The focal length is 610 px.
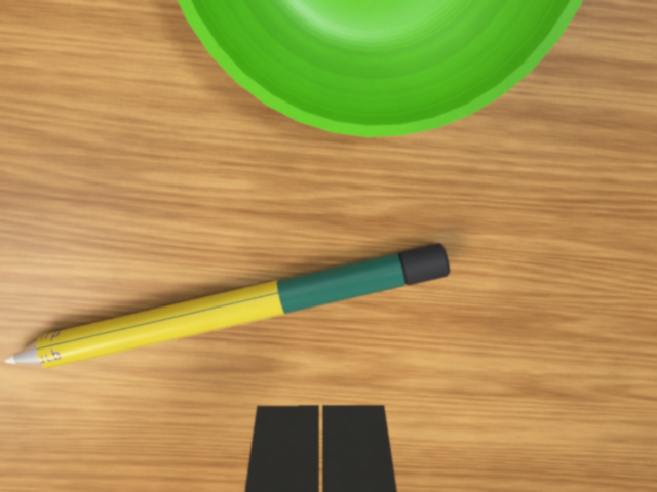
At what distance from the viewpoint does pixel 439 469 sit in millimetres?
236

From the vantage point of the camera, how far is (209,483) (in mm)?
233

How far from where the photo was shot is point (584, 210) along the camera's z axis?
196 mm

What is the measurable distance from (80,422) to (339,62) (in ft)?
0.506

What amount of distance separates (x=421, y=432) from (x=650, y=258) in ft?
0.329

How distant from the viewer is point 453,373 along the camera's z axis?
21.9 cm

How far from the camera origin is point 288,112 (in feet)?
0.515

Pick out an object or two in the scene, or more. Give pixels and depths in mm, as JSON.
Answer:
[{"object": "marker", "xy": [237, 306], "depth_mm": 192}]

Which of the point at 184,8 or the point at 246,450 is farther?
the point at 246,450

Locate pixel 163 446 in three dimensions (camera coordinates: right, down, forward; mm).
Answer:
(-60, 73, 225)

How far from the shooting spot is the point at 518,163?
189 mm

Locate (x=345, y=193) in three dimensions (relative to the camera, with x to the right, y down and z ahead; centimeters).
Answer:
(0.5, -1.6, 19.0)

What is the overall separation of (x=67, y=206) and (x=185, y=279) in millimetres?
42

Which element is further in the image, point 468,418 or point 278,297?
point 468,418

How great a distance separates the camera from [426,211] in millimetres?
194

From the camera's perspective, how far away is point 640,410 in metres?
0.230

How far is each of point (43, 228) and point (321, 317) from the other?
0.092 metres

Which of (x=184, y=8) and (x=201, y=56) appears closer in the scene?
(x=184, y=8)
